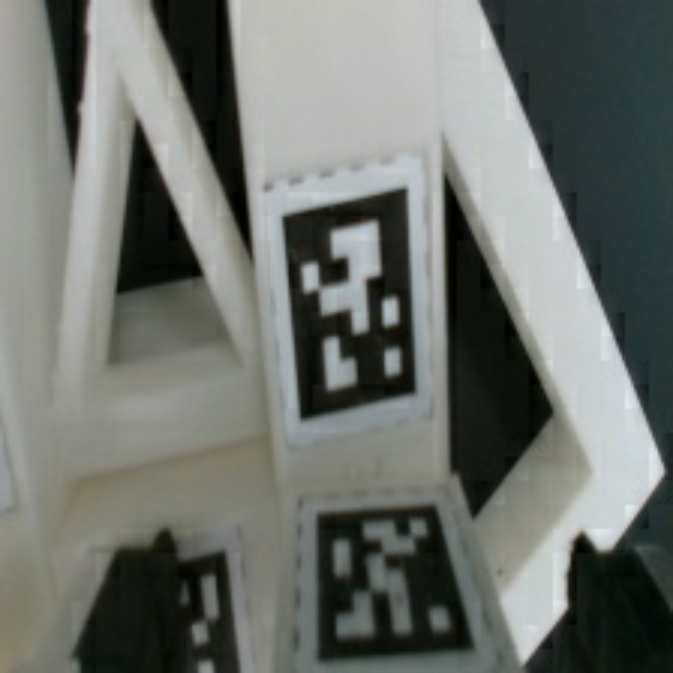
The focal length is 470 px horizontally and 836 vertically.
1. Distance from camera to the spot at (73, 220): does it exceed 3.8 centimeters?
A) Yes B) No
A
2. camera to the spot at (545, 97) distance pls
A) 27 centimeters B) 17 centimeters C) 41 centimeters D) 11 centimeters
B
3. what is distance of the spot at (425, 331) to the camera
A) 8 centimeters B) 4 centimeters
A
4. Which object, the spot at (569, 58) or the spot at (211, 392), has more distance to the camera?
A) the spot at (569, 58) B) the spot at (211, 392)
A
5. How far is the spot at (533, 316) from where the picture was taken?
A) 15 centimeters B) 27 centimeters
A
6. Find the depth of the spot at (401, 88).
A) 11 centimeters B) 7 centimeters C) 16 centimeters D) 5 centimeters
B
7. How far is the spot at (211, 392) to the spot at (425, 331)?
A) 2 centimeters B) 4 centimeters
B
